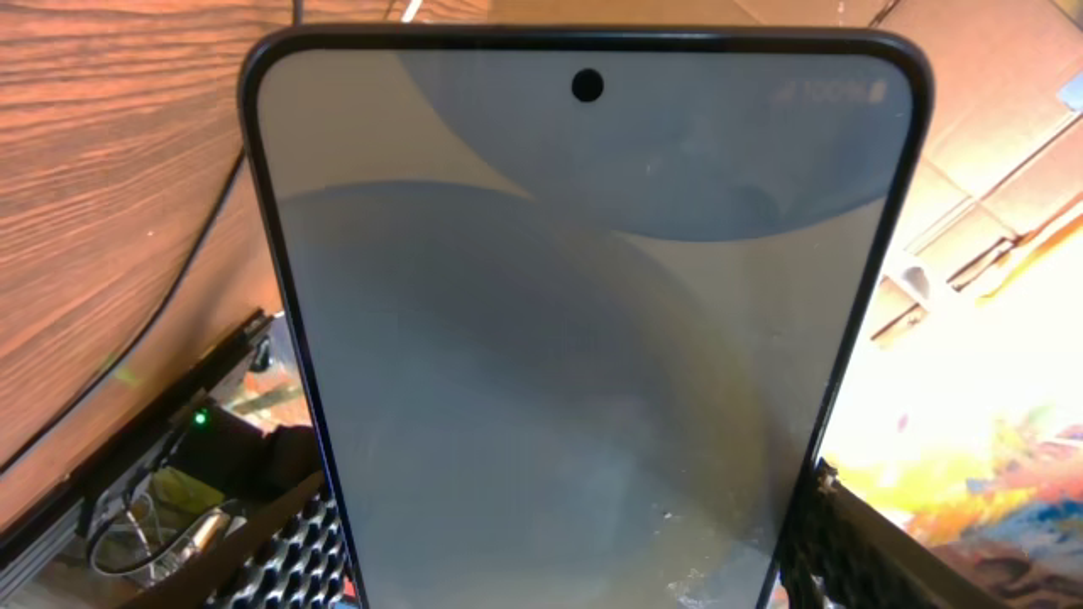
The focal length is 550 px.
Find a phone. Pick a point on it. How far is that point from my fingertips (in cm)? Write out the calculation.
Where the fingertips would meet: pixel (537, 500), depth ≈ 9.5 cm
Phone: pixel (581, 208), depth ≈ 6.6 cm
Ahead = object depth − fingertip depth = 6.6 − 9.5 = -2.9 cm
Right of the fingertips ≈ 0.6 cm
Down from the fingertips ≈ -4.5 cm
Straight-line distance = √(ahead² + right² + down²) = √((-2.9)² + 0.6² + (-4.5)²) = 5.4 cm
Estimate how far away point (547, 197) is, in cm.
6.5
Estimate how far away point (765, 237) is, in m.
0.066
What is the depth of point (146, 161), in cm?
26.7
